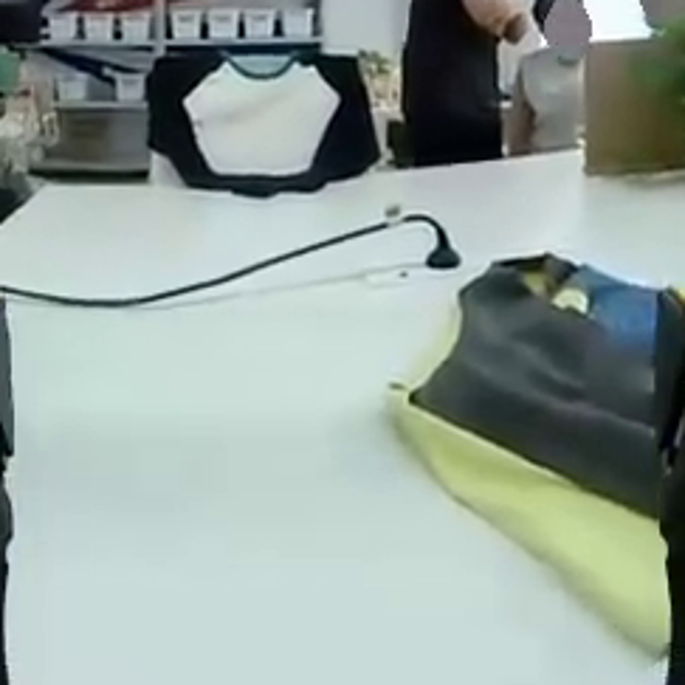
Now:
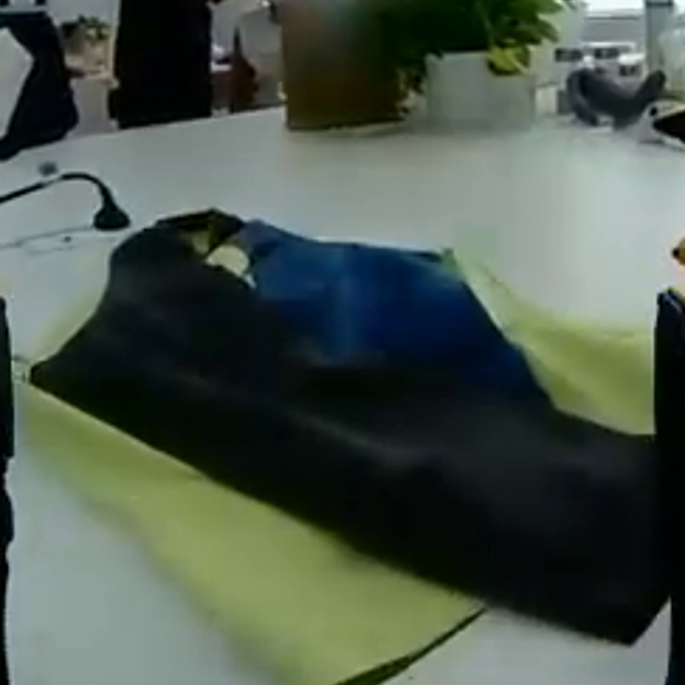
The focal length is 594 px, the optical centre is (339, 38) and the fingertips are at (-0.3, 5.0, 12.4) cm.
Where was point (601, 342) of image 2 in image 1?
out of view
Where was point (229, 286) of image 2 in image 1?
[578, 324]
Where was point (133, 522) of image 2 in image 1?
[514, 520]
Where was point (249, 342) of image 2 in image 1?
[606, 373]
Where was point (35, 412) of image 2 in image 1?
[412, 429]
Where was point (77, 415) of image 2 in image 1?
[456, 433]
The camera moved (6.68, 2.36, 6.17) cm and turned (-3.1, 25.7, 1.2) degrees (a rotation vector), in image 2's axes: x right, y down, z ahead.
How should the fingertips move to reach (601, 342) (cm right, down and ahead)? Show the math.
In image 1: out of view, so can't triangulate
Depth ≈ 23.5 cm
Right of the camera ≈ 12.5 cm
Down from the camera ≈ 14.5 cm
Offset = (right, down, depth) − fingertips = (12.5, 14.5, 23.5) − (-0.3, 5.0, 12.4) = (12.8, 9.5, 11.1) cm
If I closed now, would that point be between the fingertips? no
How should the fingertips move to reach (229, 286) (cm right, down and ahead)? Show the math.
In image 1: (578, 324)
Lens distortion: too large to triangulate
Depth ≈ 33.0 cm
Right of the camera ≈ -6.6 cm
Down from the camera ≈ 14.9 cm
Offset = (right, down, depth) − fingertips = (-6.6, 14.9, 33.0) − (-0.3, 5.0, 12.4) = (-6.3, 9.9, 20.6) cm
If I closed now, would that point be between the fingertips? no
